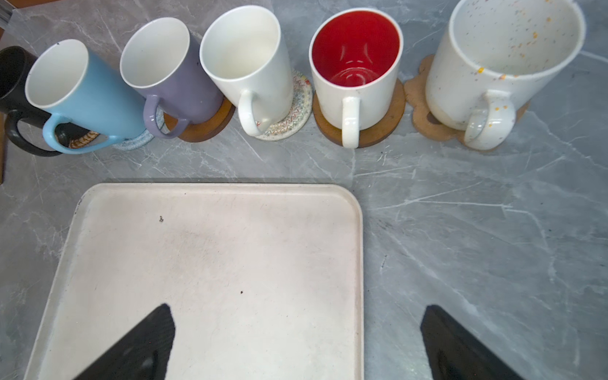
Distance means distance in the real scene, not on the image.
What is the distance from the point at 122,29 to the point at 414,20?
497 millimetres

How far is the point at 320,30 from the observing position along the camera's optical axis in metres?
0.231

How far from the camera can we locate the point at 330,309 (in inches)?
9.98

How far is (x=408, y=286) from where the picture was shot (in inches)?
9.76

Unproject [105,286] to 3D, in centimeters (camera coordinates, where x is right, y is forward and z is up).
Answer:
(-24.8, 31.0, -11.2)

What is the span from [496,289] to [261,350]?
233mm

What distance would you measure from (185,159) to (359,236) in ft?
0.817

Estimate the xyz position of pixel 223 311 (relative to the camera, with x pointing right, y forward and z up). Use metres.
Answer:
(-0.088, 0.274, -0.124)

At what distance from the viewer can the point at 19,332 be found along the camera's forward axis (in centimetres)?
32.1

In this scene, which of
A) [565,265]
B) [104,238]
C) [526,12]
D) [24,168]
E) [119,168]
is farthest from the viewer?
[24,168]

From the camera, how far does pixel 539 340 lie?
220 millimetres

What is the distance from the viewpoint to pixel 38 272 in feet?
1.108

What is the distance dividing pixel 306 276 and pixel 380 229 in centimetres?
9.1

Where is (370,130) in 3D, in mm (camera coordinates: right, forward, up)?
(77, 282, 64)

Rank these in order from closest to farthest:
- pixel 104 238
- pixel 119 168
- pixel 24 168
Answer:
pixel 104 238
pixel 119 168
pixel 24 168

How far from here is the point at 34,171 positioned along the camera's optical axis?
38.8cm

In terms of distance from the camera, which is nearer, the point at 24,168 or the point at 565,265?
the point at 565,265

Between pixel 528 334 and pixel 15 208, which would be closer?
pixel 528 334

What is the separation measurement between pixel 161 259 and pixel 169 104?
0.175m

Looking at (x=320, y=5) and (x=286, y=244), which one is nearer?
(x=286, y=244)

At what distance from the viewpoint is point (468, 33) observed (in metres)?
0.235

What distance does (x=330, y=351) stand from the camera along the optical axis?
24.5cm

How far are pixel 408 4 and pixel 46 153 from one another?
0.531 meters
